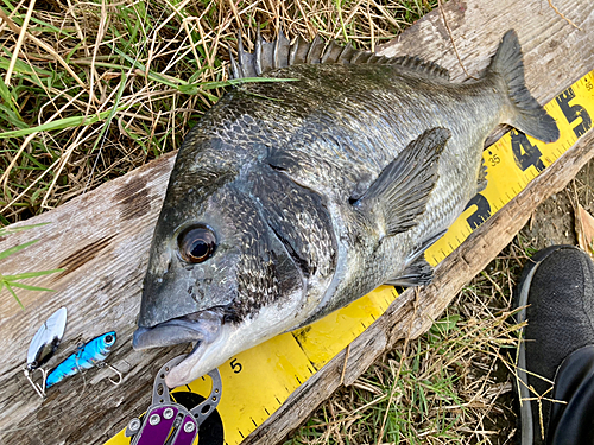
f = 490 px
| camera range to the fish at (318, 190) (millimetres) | 392 |
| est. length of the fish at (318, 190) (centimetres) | 40.0 |
